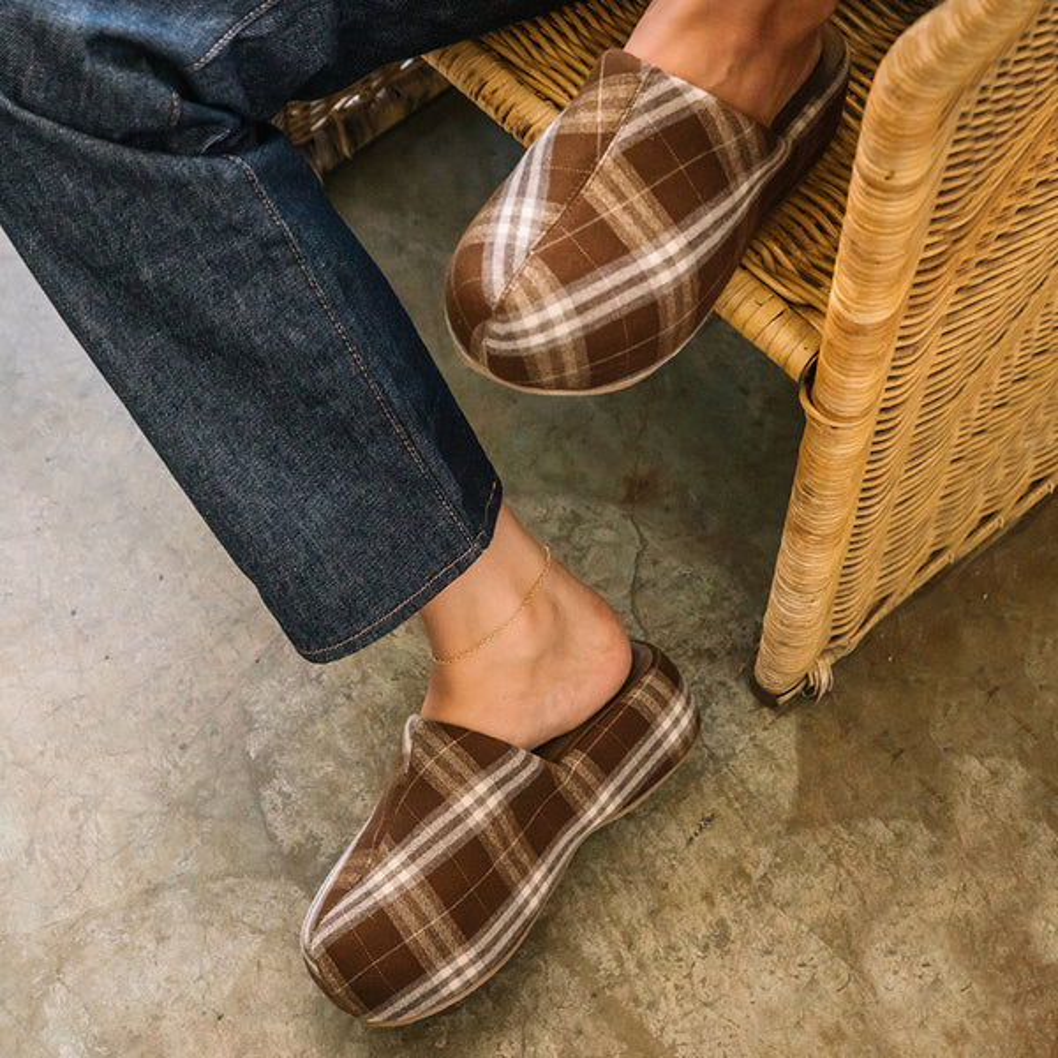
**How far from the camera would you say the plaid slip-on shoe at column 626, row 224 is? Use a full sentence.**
The distance from the camera to the plaid slip-on shoe at column 626, row 224 is 26.8 in.

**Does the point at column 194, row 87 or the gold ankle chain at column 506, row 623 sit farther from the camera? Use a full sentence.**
Of the point at column 194, row 87 and the gold ankle chain at column 506, row 623, the one farther from the camera is the gold ankle chain at column 506, row 623.

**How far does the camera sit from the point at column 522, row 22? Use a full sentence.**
From the viewpoint of this photo, the point at column 522, row 22 is 32.1 in away.

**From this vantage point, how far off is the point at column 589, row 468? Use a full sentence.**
The camera is separated from the point at column 589, row 468 by 40.6 in.

